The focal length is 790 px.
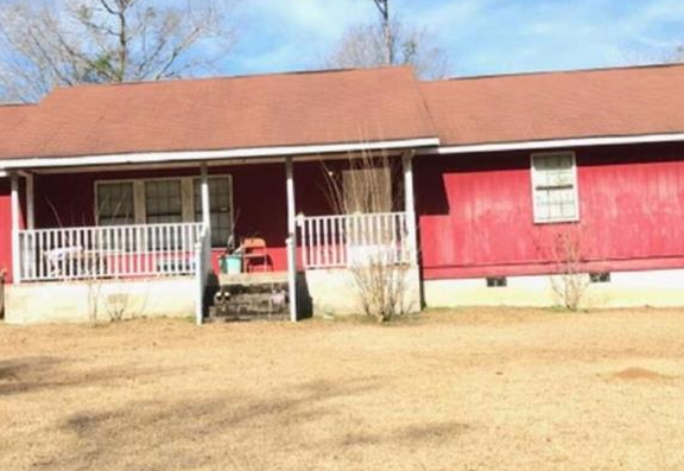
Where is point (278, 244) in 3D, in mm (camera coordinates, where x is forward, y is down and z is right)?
(16212, 200, -1325)

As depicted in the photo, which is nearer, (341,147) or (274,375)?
(274,375)

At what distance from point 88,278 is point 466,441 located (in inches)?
408

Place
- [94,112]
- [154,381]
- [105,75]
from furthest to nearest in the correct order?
[105,75] > [94,112] > [154,381]

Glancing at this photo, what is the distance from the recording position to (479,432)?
5.70 m

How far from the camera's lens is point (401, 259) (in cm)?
1389

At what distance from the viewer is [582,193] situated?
620 inches

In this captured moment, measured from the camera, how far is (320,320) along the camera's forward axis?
13276 mm

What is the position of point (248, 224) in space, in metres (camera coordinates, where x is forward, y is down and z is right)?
(16.25, -0.22, -1.95)

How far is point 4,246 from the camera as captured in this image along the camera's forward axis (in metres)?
15.8

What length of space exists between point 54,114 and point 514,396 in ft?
43.3

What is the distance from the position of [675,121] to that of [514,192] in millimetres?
3284

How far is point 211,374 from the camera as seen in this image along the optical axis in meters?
8.31

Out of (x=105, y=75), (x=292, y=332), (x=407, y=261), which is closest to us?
(x=292, y=332)

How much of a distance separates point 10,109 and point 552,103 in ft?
42.4

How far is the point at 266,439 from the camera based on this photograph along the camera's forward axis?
5.62m

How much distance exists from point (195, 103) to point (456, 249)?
21.8 ft

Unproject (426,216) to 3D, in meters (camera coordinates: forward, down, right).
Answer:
(15.73, -0.37, 1.66)

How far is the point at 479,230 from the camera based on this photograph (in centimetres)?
1564

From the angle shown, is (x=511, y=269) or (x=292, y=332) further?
(x=511, y=269)

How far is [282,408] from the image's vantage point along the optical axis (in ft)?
21.7

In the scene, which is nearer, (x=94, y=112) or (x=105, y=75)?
(x=94, y=112)

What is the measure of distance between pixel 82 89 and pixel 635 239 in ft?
42.2
